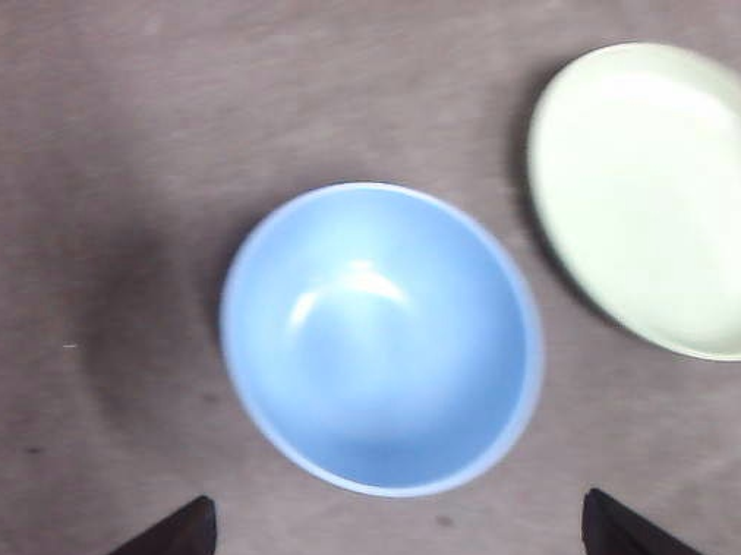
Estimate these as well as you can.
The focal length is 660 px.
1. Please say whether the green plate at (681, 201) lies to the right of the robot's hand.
yes
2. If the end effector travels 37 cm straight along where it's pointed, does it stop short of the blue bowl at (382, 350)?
no
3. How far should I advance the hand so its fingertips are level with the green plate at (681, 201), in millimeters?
around 311 mm
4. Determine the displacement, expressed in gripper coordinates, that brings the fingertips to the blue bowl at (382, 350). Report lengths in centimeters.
left 1 cm / down 4 cm / forward 20 cm
